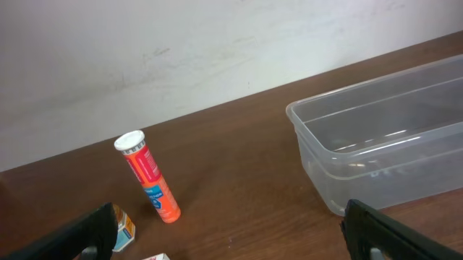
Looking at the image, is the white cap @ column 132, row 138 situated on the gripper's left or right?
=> Left
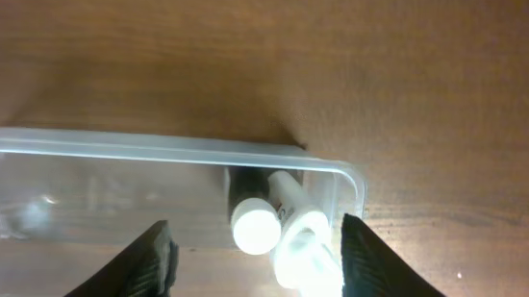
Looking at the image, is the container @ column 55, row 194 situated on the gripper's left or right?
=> Left
